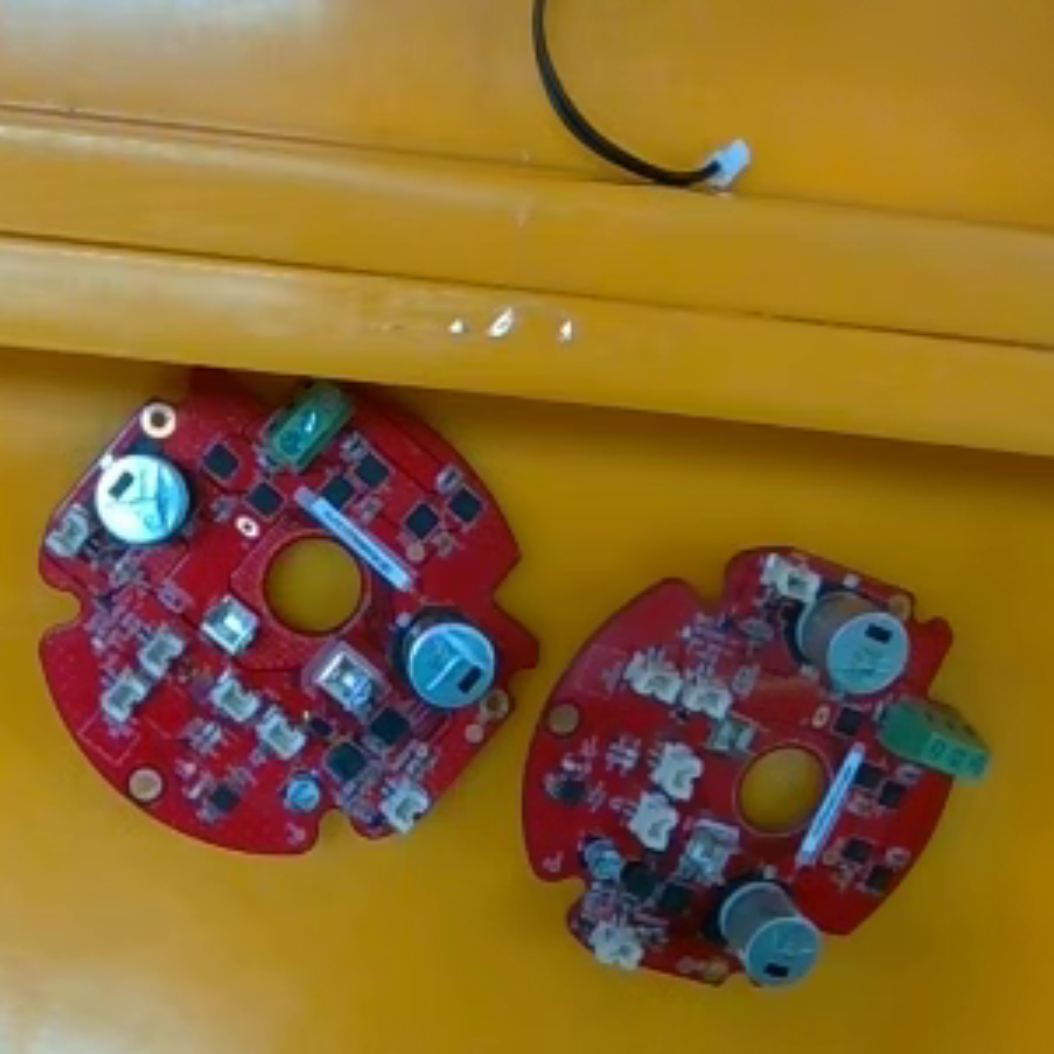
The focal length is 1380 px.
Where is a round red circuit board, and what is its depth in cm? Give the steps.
Pixel: (173, 663)
Edge pixels: (100, 460), (459, 768)
Size in pixels = sqrt((459 - 100)^2 + (768 - 460)^2) = 473 px
Physical size ≈ 9.0 cm
Distance = focal length * physical size / size in pixels = 1380 * 9.0 / 473 = 26.3 cm
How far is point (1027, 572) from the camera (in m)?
0.27
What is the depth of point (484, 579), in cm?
26.8
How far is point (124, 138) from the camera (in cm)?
18.9
